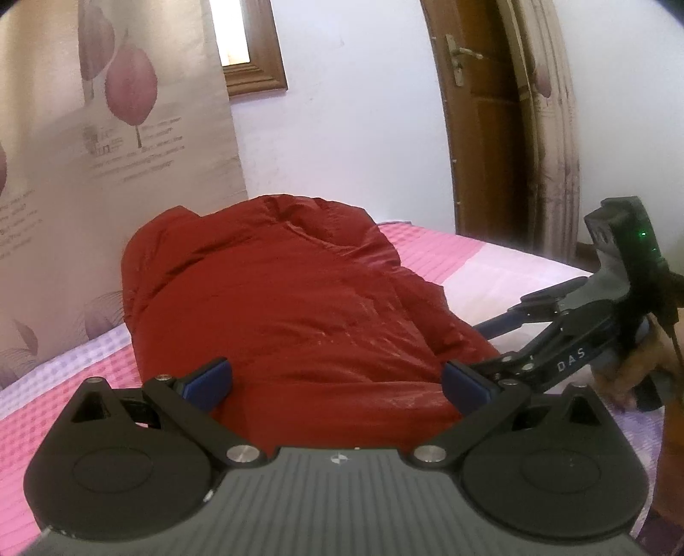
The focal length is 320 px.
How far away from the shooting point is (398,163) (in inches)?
29.13

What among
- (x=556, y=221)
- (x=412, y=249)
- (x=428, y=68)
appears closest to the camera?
(x=412, y=249)

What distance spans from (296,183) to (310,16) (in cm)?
38.6

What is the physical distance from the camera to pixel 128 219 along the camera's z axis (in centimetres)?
41.6

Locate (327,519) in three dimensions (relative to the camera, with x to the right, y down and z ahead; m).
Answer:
(-0.002, 0.039, 0.043)

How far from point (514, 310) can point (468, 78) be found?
0.91m

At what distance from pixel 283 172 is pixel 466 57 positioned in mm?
754

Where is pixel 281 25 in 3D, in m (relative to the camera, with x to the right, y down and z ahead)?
(-0.114, -0.519, 0.474)

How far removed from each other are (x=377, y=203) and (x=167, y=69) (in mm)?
538

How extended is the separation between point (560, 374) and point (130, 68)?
1.960 feet

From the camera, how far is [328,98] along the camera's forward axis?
58.9cm

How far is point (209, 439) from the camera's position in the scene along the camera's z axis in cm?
6.3

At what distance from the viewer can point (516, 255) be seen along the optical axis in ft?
1.49

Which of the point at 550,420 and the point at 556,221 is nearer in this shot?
the point at 550,420

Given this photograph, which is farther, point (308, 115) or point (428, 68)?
point (428, 68)

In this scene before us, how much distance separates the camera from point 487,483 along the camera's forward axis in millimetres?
47

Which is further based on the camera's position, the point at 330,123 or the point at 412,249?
the point at 330,123

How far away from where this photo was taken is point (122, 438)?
2.15 inches

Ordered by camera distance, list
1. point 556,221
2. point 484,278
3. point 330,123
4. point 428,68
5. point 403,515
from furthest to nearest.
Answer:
point 556,221 > point 428,68 > point 330,123 > point 484,278 > point 403,515

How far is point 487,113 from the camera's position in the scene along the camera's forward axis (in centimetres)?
89.3

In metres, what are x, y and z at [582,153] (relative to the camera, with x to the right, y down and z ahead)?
(1.115, -0.606, 1.057)

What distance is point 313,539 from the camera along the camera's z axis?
38 mm

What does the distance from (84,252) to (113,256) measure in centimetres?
5.4
